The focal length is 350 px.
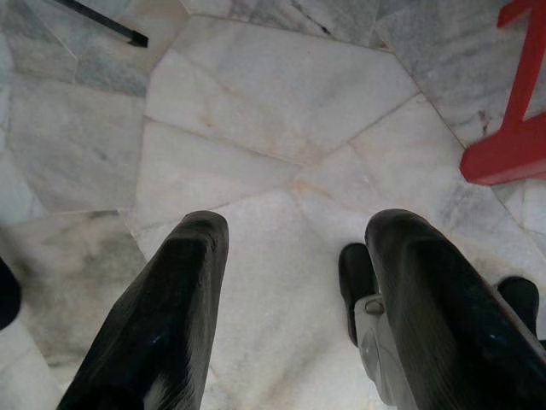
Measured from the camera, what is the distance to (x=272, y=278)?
0.67 metres

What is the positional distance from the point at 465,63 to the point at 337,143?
0.28 metres

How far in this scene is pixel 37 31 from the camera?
75.1 centimetres

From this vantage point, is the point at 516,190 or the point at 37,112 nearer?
the point at 516,190

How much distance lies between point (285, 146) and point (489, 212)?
15.49 inches

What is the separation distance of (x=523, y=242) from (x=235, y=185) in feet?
1.77

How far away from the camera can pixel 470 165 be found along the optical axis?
0.61 m

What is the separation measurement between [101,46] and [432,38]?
2.189 feet

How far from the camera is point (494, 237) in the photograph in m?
0.63

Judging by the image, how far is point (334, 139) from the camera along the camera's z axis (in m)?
0.67

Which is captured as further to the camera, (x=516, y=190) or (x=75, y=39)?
(x=75, y=39)

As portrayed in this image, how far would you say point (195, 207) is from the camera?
2.268 ft

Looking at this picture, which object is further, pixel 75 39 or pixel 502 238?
pixel 75 39

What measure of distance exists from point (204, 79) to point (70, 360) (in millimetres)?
639

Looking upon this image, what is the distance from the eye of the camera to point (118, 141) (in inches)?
28.30

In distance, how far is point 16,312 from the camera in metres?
0.73

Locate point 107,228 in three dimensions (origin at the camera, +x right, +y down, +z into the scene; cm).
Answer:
(-34.6, 5.0, 71.5)

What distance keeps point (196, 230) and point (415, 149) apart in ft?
2.11

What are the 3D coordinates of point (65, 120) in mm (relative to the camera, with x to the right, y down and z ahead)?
(-447, -178, 736)

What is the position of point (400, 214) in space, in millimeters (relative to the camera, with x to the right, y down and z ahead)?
(37, 3, 104)

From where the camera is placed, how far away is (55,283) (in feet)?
2.38
